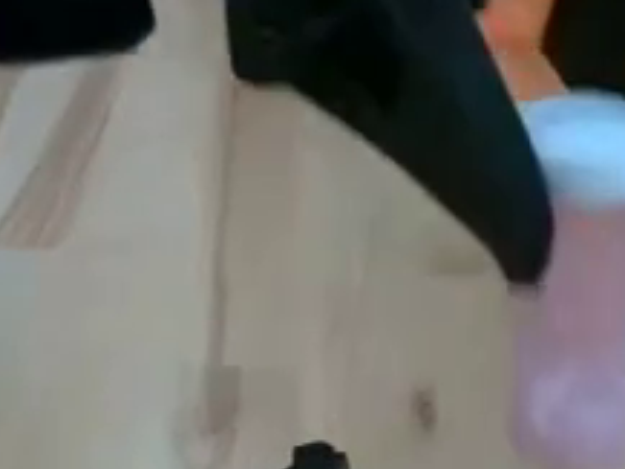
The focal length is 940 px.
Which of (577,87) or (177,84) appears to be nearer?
(577,87)

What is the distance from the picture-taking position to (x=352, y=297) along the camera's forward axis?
13.87 inches

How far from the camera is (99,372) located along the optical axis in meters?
0.326

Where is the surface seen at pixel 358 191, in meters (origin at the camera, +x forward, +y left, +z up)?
(0.405, -0.021, 0.018)

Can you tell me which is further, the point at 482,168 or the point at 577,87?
the point at 577,87

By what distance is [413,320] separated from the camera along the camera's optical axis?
1.122ft

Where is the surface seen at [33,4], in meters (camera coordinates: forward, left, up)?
(0.188, 0.049, 0.041)

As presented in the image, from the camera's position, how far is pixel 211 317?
1.132 ft

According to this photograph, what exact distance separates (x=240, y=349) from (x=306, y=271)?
4.7 centimetres

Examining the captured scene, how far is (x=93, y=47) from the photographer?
191mm

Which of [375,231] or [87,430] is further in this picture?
[375,231]

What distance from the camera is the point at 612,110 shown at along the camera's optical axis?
143mm

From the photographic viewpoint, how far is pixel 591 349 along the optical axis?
0.485 ft

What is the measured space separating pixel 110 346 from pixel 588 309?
8.76 inches

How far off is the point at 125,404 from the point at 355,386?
0.074 meters

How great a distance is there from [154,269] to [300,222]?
6.1 cm

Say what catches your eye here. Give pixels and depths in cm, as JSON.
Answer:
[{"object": "bottle", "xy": [586, 300], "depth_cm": 14.3}]

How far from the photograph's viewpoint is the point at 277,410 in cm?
31.0
